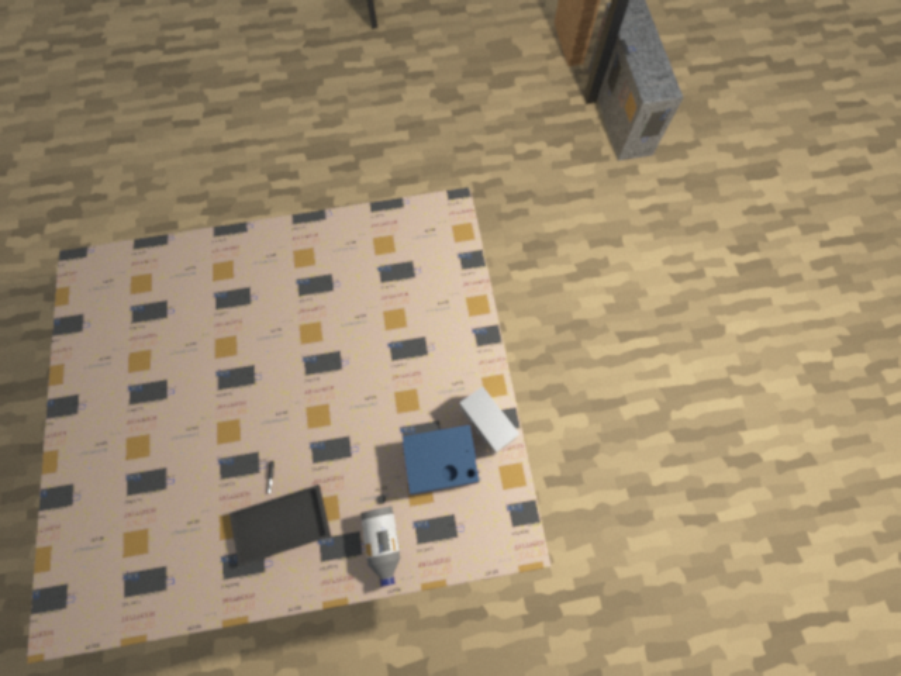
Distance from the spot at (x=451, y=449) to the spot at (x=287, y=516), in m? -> 0.363m
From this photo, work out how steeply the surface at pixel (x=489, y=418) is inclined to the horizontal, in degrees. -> 0 degrees
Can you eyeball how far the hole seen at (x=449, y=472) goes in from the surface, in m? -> 0.019m
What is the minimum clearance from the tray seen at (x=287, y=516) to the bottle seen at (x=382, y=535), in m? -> 0.071m
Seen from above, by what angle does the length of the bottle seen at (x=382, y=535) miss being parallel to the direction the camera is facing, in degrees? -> 9 degrees
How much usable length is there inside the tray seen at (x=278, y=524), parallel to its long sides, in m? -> 0.173m
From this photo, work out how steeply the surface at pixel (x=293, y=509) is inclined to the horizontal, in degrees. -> 0 degrees
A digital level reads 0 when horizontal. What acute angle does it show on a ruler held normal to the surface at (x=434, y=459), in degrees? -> 90 degrees
